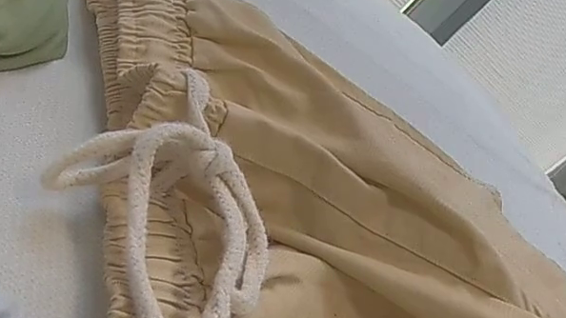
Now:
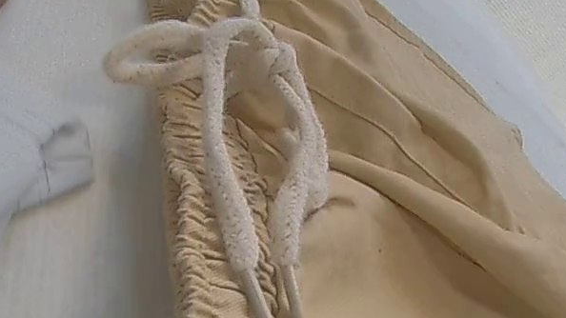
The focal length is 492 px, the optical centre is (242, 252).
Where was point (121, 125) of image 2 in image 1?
[66, 288]
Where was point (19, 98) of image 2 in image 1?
out of view
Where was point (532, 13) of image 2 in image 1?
[496, 56]
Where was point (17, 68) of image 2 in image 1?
out of view
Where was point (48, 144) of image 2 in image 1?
out of view
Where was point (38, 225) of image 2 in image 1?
out of view
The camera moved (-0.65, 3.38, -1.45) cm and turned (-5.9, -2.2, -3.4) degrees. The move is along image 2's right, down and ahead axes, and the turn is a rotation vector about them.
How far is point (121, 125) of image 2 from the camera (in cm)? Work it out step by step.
In image 1: (66, 288)
Lens distortion: too large to triangulate
Estimated depth: about 15.2 cm
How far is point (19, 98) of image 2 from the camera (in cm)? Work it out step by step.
In image 1: out of view, so can't triangulate
Estimated depth: about 11.9 cm
